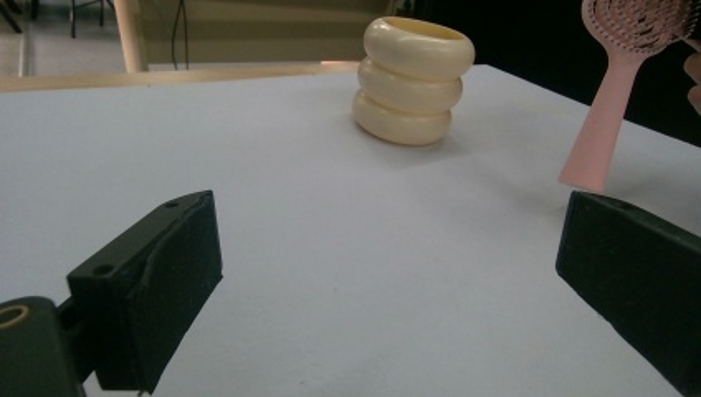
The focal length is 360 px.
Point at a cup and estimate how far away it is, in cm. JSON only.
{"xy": [415, 65], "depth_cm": 30.5}
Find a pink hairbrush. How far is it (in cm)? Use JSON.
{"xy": [635, 27], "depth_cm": 25.7}
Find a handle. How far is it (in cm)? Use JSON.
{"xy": [586, 169], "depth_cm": 27.2}
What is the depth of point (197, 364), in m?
0.151
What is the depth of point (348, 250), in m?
0.222
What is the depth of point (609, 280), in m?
0.083
